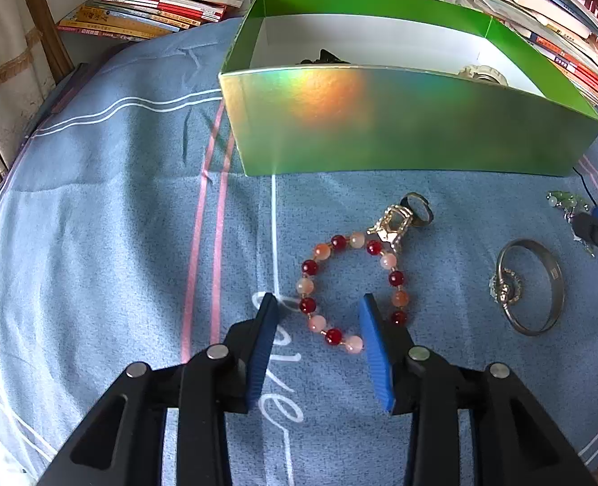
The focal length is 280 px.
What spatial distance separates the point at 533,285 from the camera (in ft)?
0.407

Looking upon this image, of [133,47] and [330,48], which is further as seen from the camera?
[133,47]

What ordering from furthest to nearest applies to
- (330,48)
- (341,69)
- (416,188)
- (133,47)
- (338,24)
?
(133,47)
(330,48)
(338,24)
(416,188)
(341,69)

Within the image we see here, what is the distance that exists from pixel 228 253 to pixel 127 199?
0.292 ft

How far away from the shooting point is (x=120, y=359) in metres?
0.119

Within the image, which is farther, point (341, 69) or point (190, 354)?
point (190, 354)

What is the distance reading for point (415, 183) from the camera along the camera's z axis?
0.526 feet

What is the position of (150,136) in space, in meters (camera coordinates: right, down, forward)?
(-0.125, -0.087, 0.194)

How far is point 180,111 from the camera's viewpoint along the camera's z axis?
20.7 cm

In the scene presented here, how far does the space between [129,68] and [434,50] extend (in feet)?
1.305

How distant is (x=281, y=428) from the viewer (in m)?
0.104

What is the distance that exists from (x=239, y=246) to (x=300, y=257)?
0.110 ft

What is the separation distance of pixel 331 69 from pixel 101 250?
0.173 metres

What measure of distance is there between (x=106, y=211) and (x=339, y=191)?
163mm

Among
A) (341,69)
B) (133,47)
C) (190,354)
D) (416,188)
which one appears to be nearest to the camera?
(341,69)

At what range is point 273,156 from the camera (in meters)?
0.151

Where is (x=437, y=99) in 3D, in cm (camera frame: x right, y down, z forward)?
(6.8, -7.1, 11.1)

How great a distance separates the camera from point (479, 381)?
6.4cm

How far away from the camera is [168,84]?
0.767ft

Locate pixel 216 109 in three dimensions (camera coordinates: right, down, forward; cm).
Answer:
(-7.0, -10.9, 20.1)

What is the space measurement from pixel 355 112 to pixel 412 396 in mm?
123

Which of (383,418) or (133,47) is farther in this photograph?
(133,47)

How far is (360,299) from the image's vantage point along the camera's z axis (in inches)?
4.87
